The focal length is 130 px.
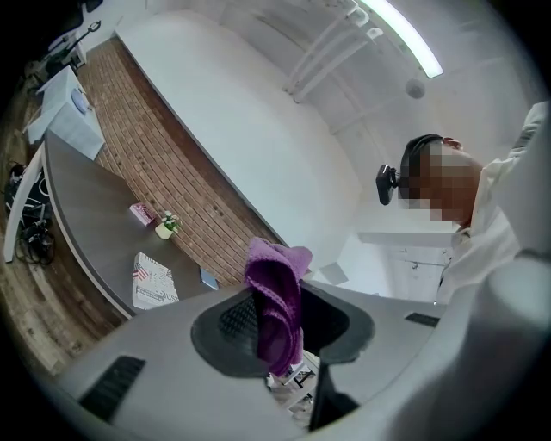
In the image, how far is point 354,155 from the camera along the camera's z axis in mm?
1731

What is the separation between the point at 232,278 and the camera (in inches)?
42.87

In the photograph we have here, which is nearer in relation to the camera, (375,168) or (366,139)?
(366,139)

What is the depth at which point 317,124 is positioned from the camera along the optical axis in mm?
1522

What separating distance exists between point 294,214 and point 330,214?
1.771 feet

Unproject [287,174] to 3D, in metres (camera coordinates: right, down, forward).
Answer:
(0.102, -0.426, 1.247)

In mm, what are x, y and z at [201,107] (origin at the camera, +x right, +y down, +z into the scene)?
(-683, -986, 851)

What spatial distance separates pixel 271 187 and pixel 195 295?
38.58 inches

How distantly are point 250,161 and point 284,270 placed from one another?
44.65 inches

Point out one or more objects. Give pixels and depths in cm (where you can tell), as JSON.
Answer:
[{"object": "book", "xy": [155, 282]}, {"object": "cloth", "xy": [275, 302], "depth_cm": 8.8}]

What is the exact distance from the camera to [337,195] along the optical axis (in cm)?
161.2

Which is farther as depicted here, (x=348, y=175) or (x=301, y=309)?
(x=348, y=175)

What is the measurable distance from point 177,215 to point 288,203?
0.978 meters

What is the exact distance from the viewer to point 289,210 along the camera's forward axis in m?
1.235

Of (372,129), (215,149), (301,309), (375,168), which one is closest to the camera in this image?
(301,309)

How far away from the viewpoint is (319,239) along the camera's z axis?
1409 mm

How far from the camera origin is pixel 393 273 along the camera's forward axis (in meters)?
2.728

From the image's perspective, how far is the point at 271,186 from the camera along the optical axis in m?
1.155
